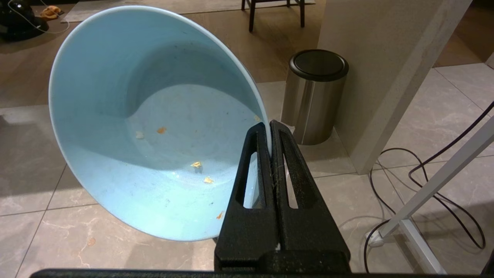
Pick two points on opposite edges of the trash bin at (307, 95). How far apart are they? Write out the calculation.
Actual size ≈ 19.5 cm
Opposite edges: (285, 89), (338, 104)
Size in the image = √((338 − 285)² + (104 − 89)²) = 55 px
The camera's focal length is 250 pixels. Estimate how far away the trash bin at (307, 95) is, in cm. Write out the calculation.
Depth = focal length × actual size / size in the image = 250 × 19.5 / 55 = 88.6 cm
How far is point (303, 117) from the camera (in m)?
0.923
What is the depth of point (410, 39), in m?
0.591
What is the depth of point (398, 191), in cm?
86.5
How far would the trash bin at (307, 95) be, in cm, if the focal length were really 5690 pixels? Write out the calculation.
Depth = focal length × actual size / size in the image = 5690 × 19.5 / 55 = 2017.4 cm
